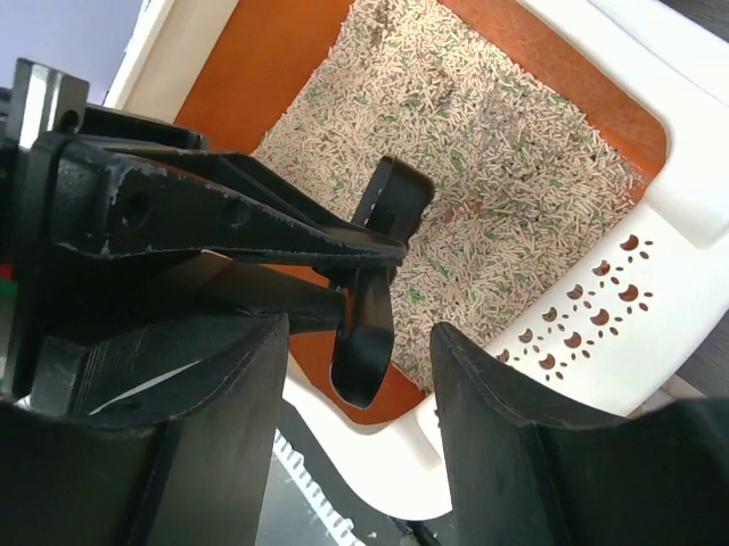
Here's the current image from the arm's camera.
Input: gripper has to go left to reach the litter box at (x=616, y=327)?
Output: Nope
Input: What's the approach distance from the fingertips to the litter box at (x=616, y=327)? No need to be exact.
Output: Approx. 1 in
